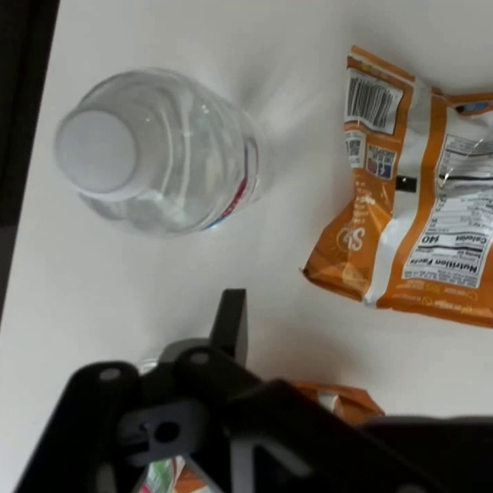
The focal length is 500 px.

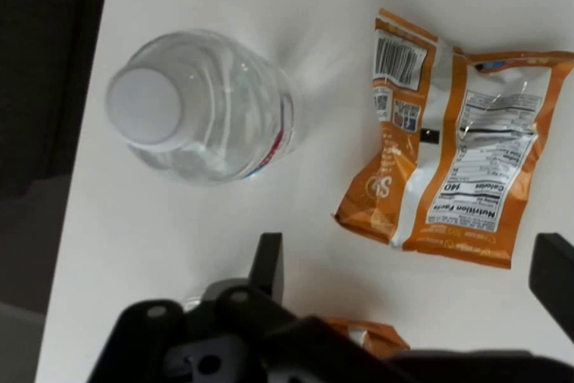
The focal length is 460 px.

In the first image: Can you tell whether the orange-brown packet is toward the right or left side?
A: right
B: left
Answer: A
